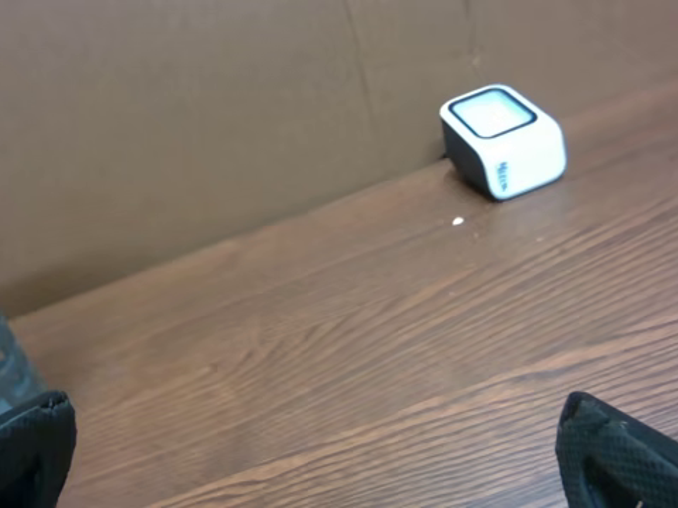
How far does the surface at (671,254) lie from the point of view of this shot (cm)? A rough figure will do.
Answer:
approximately 37 cm
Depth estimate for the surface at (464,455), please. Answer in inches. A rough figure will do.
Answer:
approximately 11 in
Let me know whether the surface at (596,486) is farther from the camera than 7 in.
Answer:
nope
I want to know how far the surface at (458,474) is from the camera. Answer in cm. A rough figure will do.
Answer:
approximately 26 cm
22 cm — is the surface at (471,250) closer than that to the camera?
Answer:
nope
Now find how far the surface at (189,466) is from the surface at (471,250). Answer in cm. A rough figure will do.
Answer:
approximately 31 cm
